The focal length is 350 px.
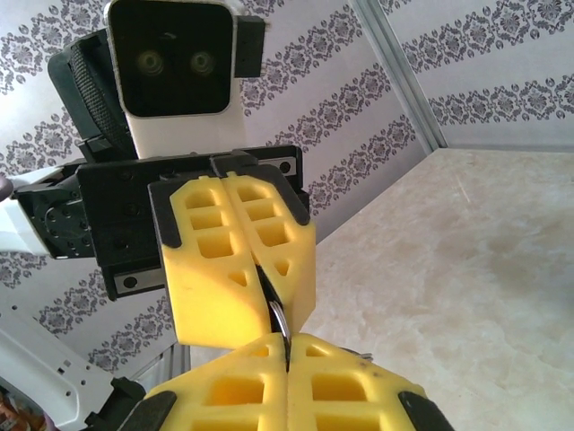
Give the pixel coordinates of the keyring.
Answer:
(280, 318)

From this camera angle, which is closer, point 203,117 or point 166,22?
point 166,22

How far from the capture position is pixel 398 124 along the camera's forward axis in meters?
0.830

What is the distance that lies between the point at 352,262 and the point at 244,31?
542mm

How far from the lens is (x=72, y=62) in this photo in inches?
7.49

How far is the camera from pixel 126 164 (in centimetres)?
14.0

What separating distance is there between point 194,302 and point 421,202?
63.0cm

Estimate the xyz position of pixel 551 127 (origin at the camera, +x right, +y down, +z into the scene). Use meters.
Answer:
(0.435, -0.150, 0.575)

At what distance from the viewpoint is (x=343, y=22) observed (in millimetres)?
743

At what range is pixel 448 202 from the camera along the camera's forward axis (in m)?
0.612

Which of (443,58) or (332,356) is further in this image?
(443,58)

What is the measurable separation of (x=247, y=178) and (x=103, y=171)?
56 mm

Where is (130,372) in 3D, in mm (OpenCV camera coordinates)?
(-346, 337, 772)

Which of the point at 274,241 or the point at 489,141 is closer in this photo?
the point at 274,241

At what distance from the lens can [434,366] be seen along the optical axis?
37.8 centimetres

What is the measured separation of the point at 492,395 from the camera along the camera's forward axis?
12.67 inches

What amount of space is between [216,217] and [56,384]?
41.5 cm

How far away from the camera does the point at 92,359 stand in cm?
74.7
